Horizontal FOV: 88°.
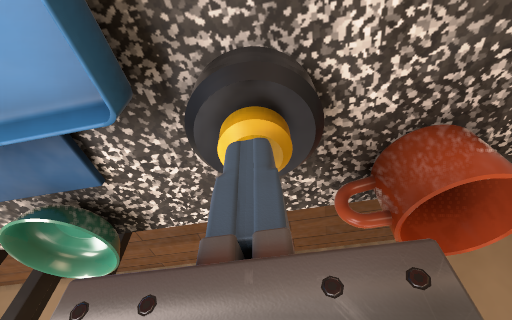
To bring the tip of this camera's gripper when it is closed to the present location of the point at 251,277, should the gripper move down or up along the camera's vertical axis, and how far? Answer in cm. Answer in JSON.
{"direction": "down", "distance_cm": 2.3}

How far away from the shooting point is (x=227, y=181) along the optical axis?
0.10 meters

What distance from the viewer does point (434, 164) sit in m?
0.17

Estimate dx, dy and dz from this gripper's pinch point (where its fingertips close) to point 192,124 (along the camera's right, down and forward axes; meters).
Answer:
(-0.038, -0.026, 0.029)

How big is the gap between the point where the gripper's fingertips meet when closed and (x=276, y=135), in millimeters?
25

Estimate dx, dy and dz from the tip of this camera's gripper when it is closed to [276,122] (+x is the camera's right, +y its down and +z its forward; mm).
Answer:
(12, -25, 14)

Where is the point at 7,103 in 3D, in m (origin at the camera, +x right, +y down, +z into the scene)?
(-0.161, -0.037, 0.171)

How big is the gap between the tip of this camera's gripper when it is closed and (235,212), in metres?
0.05

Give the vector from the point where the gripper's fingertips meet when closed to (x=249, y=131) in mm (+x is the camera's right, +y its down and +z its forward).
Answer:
(-3, -20, 9)

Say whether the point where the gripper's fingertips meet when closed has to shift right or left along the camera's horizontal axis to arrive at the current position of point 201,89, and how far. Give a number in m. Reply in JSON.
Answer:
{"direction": "left", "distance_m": 0.031}

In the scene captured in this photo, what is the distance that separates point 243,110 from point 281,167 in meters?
0.04

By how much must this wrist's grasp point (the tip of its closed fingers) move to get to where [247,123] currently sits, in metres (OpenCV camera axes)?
(-0.004, -0.024, 0.010)

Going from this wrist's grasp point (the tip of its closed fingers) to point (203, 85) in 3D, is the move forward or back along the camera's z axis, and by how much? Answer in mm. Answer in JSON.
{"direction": "forward", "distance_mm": 18}

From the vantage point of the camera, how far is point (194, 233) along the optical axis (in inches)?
61.36

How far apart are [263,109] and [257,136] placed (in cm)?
1.9

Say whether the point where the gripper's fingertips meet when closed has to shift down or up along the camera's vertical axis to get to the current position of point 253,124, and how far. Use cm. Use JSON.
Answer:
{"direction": "up", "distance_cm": 2.4}

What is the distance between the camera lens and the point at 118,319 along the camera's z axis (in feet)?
0.20

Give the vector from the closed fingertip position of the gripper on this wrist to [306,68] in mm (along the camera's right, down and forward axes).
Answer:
(33, -64, 41)

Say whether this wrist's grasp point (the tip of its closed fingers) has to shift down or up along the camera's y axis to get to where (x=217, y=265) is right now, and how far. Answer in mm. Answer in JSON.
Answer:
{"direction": "down", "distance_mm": 22}

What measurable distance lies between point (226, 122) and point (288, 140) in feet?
0.12
